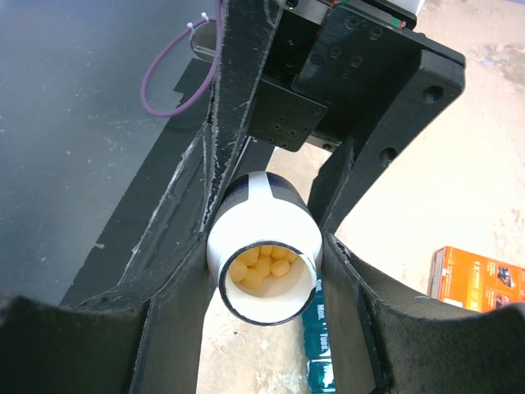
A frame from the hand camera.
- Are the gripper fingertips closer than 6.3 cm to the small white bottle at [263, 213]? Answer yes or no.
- Yes.
